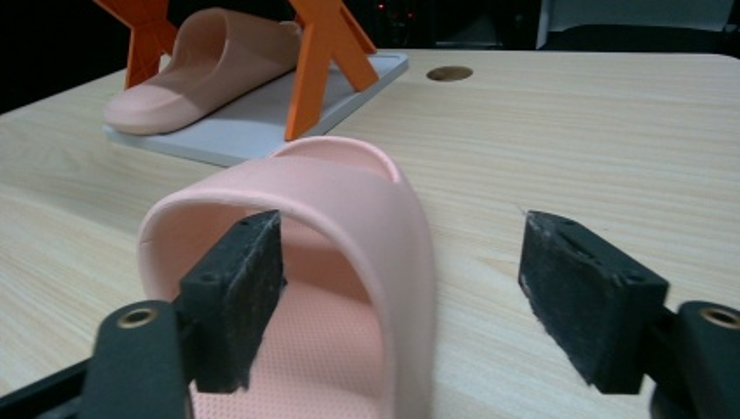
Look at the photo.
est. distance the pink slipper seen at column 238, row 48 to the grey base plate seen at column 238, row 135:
12.3cm
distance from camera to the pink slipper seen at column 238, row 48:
38.6cm
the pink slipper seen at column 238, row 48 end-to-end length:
20.2cm
